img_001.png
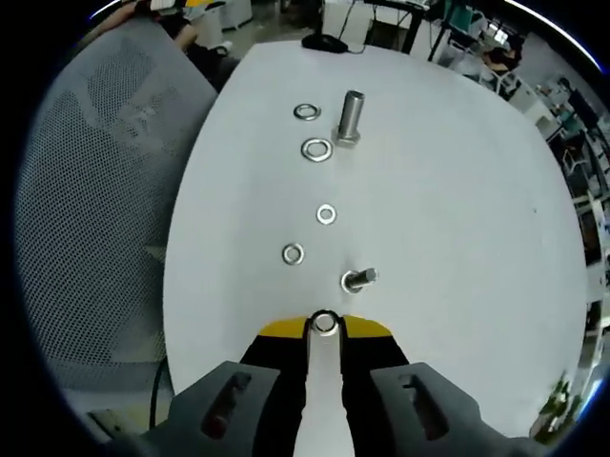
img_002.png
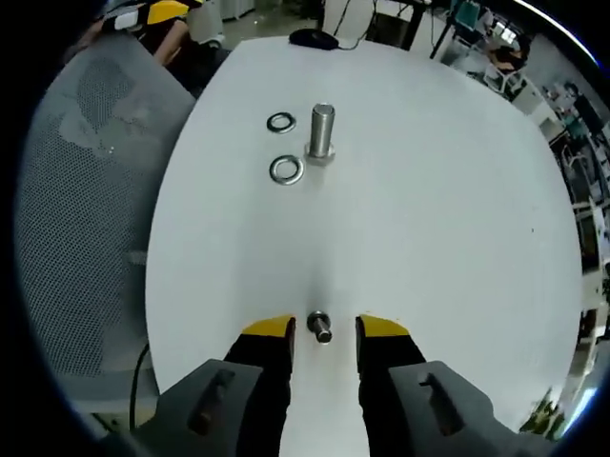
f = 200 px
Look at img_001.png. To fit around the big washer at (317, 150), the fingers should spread 3.5 centimetres.
